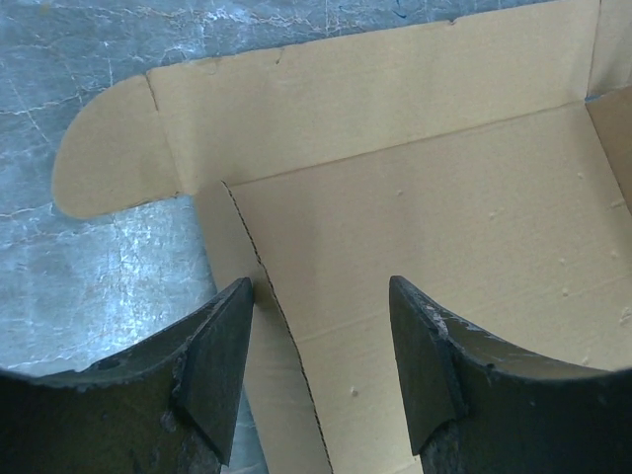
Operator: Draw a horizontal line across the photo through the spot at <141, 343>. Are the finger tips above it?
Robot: Yes.
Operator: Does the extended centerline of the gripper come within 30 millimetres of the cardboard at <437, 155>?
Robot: No.
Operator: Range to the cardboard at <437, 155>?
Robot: 217 millimetres.
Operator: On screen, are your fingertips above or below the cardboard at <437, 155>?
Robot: Below.
